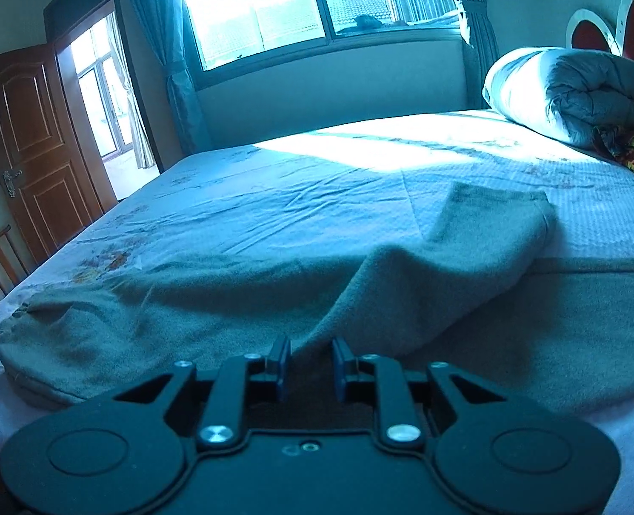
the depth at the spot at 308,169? 27.1 inches
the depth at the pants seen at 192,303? 11.4 inches
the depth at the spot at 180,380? 3.0 inches
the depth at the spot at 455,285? 7.2 inches
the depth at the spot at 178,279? 12.3 inches
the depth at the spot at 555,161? 19.0 inches
